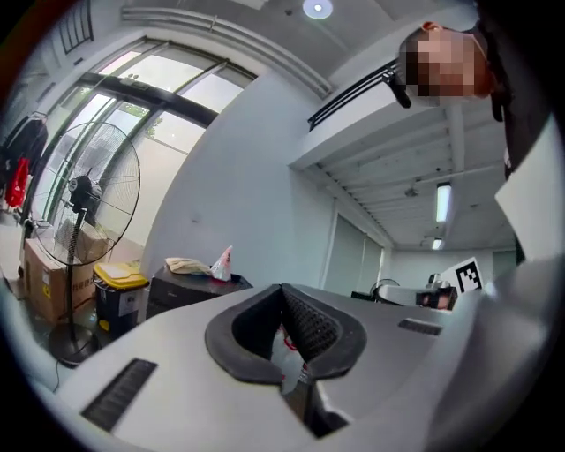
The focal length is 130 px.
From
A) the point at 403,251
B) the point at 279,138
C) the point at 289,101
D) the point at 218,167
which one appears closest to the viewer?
the point at 218,167

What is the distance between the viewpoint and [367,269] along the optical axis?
3.317m

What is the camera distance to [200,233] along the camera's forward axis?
1.193 m

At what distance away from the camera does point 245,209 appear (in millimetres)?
1458

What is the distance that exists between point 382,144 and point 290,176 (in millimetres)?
1283

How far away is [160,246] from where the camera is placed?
3.190 ft

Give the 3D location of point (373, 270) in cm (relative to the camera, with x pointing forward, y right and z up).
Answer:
(359.4, 297.5, -153.8)

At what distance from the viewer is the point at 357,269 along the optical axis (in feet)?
9.646

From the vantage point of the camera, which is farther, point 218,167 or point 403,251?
point 403,251

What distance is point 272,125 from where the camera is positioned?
1.716 metres

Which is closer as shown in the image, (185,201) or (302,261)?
(185,201)

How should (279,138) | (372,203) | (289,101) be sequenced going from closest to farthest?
(279,138) < (289,101) < (372,203)

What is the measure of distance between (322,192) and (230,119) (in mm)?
1765

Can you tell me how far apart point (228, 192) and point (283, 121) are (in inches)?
59.75

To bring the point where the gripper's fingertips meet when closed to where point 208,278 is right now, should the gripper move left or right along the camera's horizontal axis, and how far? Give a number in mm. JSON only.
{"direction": "left", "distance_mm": 449}

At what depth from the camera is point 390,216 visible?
2.693 m

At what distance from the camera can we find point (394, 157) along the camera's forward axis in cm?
132.9

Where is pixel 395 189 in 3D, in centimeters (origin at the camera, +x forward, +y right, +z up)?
(183.8, 199.3, 57.1)

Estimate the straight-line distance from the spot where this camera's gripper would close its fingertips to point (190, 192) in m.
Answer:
1.416

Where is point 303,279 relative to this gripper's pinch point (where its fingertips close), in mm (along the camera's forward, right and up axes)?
(1737, 327, -785)

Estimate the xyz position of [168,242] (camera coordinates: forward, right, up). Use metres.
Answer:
(1.018, -1.044, -0.186)

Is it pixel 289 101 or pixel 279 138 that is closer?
pixel 279 138

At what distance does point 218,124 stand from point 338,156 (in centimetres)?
164.7

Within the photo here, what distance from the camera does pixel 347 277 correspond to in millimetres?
2668

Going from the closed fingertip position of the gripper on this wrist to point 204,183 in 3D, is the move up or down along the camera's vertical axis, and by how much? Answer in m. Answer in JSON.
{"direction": "up", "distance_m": 0.457}

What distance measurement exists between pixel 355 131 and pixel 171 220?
1940 millimetres

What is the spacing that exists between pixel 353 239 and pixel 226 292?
3.033 m
